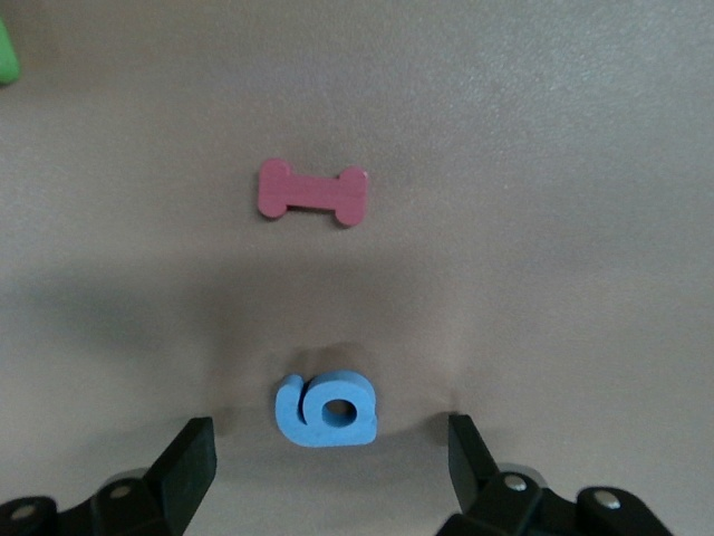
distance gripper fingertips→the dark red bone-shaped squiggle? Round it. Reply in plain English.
The gap from the gripper tips to the dark red bone-shaped squiggle is around 9 centimetres.
